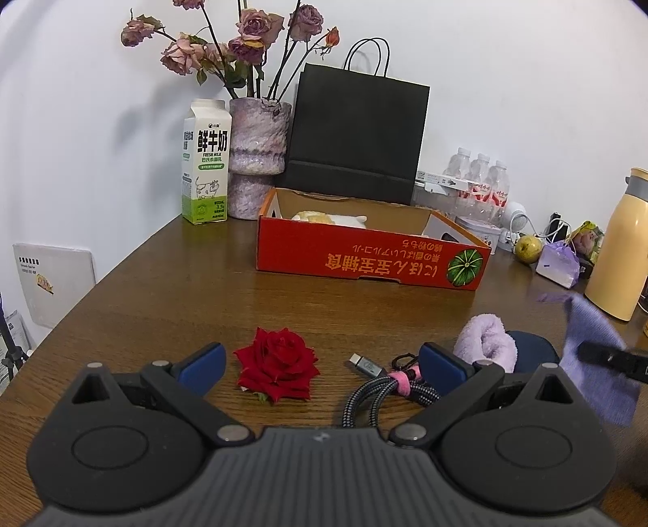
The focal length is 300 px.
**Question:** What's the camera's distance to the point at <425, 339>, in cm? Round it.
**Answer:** Around 29 centimeters.

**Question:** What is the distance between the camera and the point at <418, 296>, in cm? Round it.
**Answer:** Around 38 centimeters.

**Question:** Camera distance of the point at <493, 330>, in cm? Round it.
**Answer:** Around 22 centimeters.

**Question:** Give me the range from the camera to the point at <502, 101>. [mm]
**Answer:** Around 598 millimeters.

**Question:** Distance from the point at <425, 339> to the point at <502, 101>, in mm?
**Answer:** Around 701 millimeters.

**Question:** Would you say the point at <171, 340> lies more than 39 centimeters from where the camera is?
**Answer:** No.

